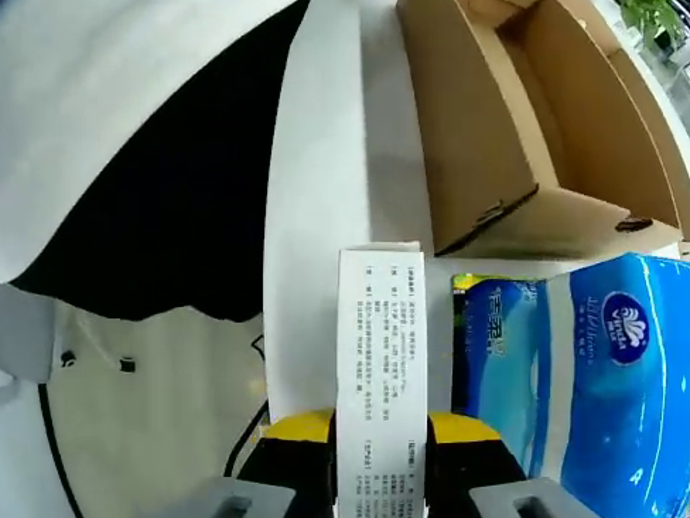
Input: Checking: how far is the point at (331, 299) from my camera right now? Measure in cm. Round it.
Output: 15 centimeters
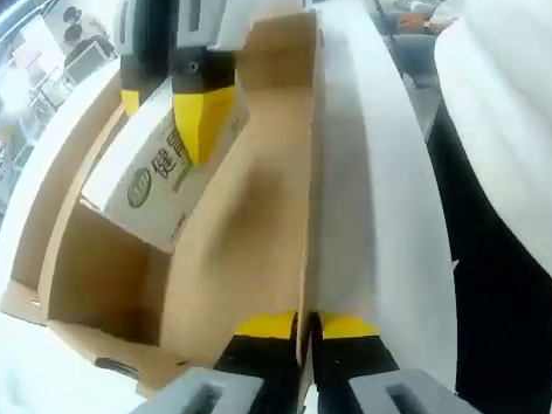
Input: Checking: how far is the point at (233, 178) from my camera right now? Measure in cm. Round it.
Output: 21 centimeters
